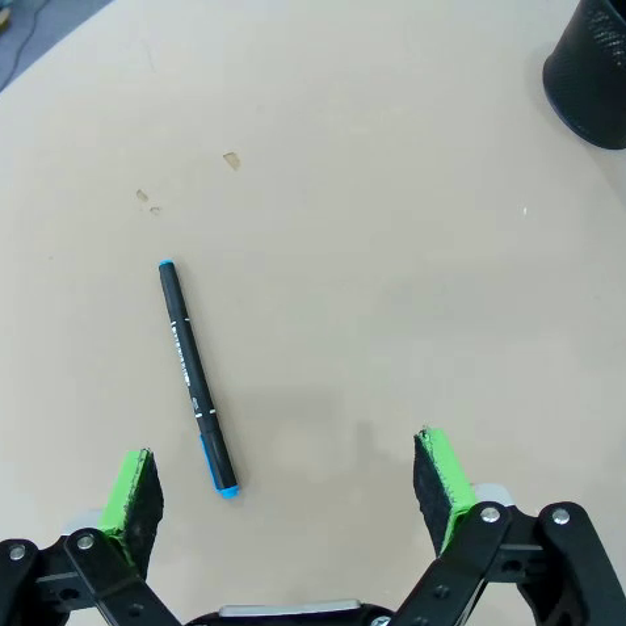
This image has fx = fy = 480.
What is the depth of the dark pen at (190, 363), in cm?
25.6
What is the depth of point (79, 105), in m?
0.29
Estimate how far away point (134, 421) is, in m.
0.26
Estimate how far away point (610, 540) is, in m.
0.20
